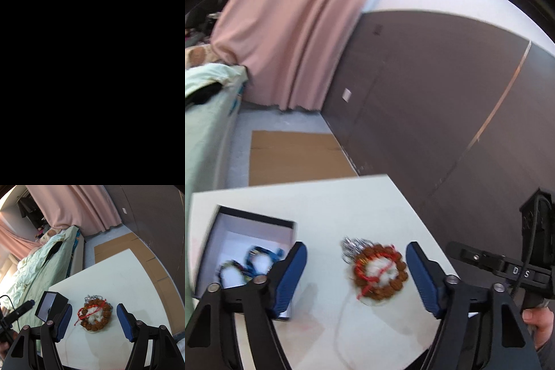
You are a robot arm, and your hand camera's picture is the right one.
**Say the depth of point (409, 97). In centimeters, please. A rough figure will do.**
80 cm

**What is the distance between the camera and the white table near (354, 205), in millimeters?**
332 mm

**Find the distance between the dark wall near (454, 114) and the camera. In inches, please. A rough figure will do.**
25 in

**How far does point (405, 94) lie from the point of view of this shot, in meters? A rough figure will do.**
0.82 m

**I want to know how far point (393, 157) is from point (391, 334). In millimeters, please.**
819 mm

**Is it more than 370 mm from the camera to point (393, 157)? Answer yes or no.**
Yes

